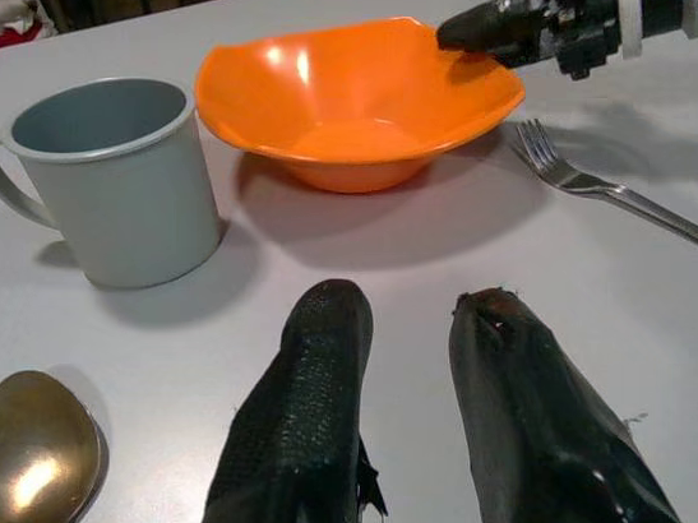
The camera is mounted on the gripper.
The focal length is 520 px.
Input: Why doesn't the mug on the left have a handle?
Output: The mug does have a handle, which sticks out on its left side.
Input: Which of the gold spoon @ (28, 453) and the surface at (696, 267) is the camera farther from?
Output: the surface at (696, 267)
Input: Find the depth of the surface at (206, 356).
Output: 25.4cm
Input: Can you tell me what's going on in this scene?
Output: A white tabletop holds a grey mug, an orange bowl, a fork and a shiny spoon that is only partly in view. Two dark gripper fingers reach in from the bottom, and another dark mechanical part touches the bowl's rim from the upper right.
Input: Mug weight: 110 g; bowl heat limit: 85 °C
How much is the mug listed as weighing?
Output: The mug is listed as weighing 110 g.
Input: Depth to the surface at (645, 162), please.
Output: 34.9cm
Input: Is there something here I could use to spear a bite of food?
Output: Yes, there is a metal fork lying on the table.
Input: Please determine how far apart the surface at (613, 265) and the gold spoon @ (28, 453) are.
Output: 28.5cm
